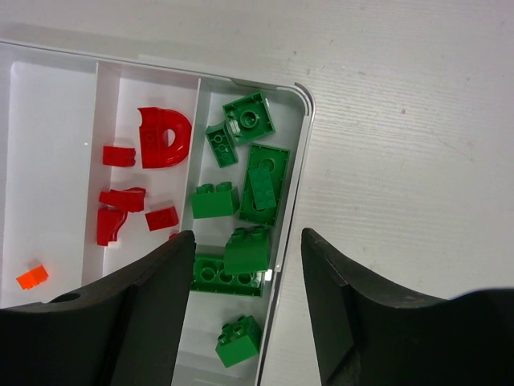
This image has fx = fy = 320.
<question>The spot occupied by the small green square brick located at (259, 176) is where the green lego located at (238, 345) needs to end up; what move in the camera's left/right, up/down and forward/back directions gets it there? In centimetres, please. Round it.</question>
<answer>right 2; up 14; back 1</answer>
<question>if the fingers only open to 2.7 cm, is the small green square brick located at (259, 176) too wide for them? True or false?</question>
<answer>false</answer>
